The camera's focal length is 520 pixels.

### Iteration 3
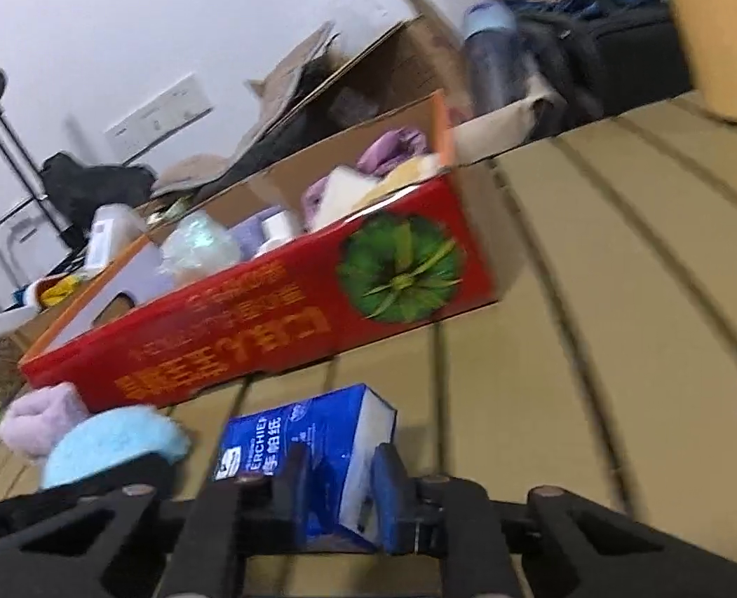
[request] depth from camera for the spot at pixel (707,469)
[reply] 4.9 inches
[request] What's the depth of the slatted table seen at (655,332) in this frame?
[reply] 7.1 inches

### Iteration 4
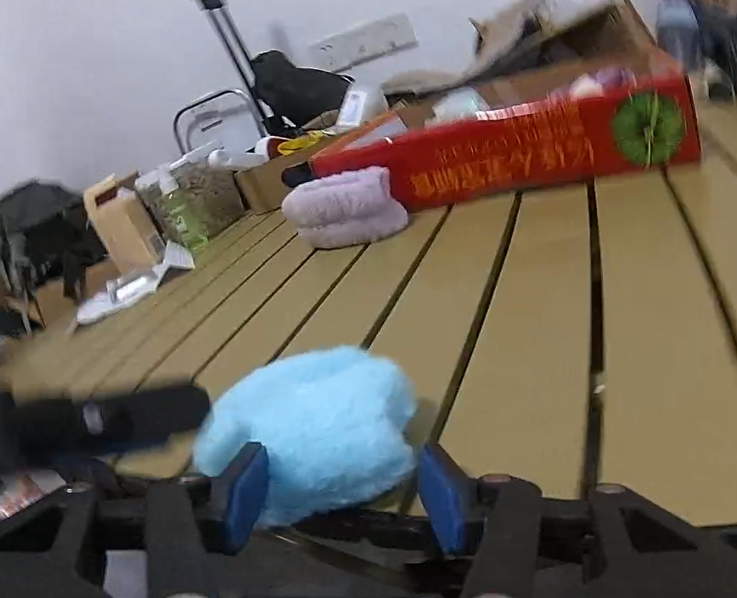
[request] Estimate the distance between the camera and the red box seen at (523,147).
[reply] 14.7 inches
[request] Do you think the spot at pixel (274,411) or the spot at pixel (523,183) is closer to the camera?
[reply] the spot at pixel (274,411)
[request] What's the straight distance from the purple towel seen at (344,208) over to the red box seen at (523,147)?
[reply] 5.7 inches
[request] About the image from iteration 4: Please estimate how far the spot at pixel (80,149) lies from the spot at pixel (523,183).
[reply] 66.1 inches

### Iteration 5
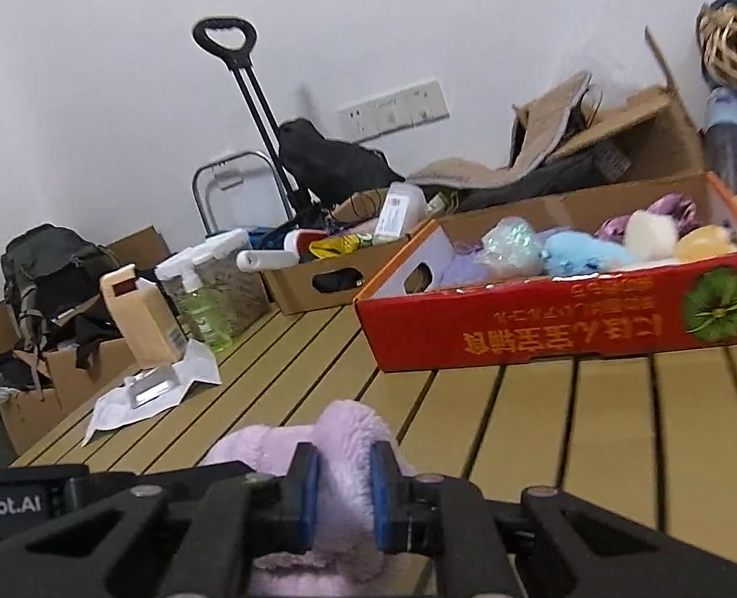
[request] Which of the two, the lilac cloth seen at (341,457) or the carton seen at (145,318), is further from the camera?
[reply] the carton
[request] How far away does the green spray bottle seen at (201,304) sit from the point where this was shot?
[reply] 25.4 inches
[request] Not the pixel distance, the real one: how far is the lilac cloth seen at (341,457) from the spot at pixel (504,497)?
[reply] 6.8 inches
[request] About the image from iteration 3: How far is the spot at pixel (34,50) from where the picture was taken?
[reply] 35.9 inches
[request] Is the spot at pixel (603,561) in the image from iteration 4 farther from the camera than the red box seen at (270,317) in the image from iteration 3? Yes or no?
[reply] no
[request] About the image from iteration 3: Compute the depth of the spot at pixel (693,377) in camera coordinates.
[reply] 6.1 inches
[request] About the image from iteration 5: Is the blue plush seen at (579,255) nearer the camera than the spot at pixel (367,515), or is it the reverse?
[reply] the spot at pixel (367,515)
